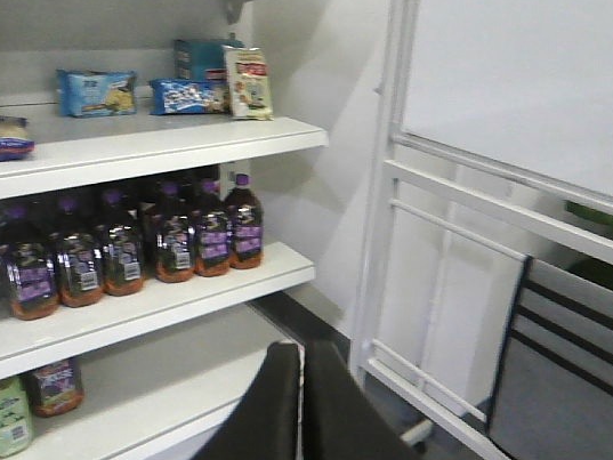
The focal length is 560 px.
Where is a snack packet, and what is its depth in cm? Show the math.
Pixel: (247, 66)
Opposite edges: (244, 48), (253, 118)
Apparent size = √((253 − 244)² + (118 − 48)²) = 71 px
Actual size ≈ 14.7 cm
Distance from the camera = focal length × actual size ÷ apparent size = 560 × 14.7 ÷ 71 = 115.9 cm
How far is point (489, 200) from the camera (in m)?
0.734
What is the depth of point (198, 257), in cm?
114.2
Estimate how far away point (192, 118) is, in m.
1.164
